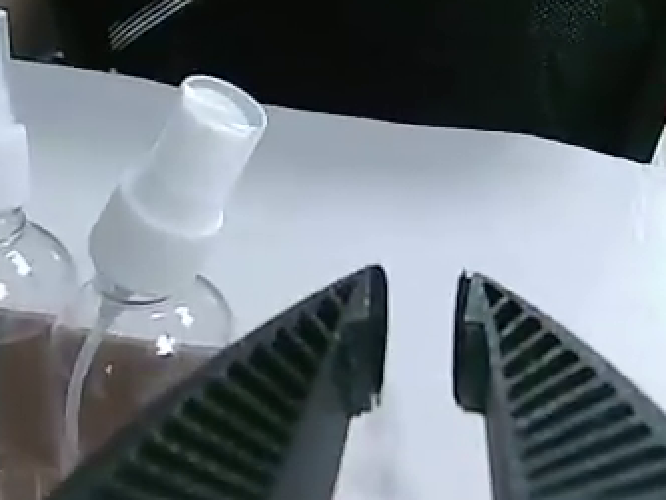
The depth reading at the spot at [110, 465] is 9.6 cm.
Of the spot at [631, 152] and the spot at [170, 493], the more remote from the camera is the spot at [631, 152].
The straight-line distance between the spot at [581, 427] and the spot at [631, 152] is 54.7 cm.
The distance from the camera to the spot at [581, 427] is 9.7 cm.
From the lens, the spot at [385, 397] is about 31.9 cm away.
